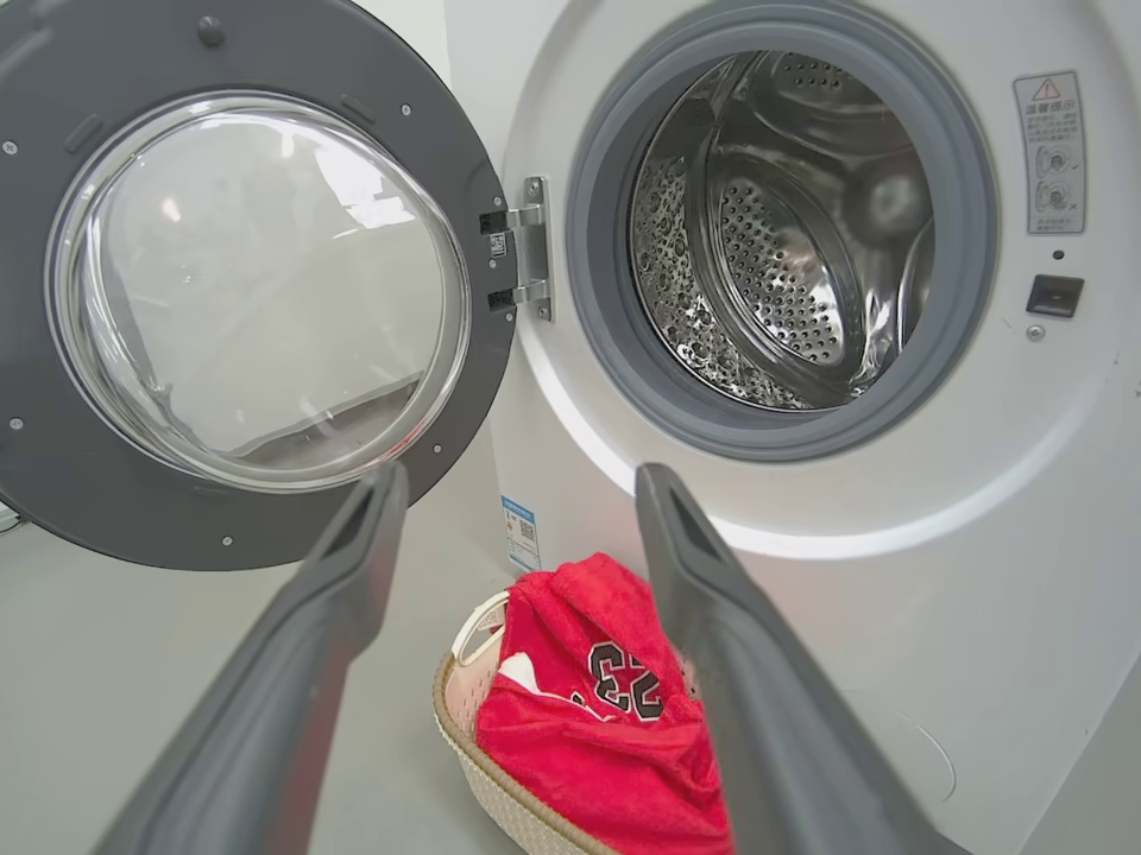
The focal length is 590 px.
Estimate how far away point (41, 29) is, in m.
0.323
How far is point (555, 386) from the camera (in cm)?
63.7
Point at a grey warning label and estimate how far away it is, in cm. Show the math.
Position in the image: (1048, 152)
Edge pixels: (1045, 74), (1061, 235)
Apparent size = sqrt((1061 - 1045)^2 + (235 - 74)^2) = 162 px
Real size ≈ 8.2 cm
Depth = focal length * real size / apparent size = 590 * 8.2 / 162 = 29.9 cm
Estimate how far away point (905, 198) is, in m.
0.632
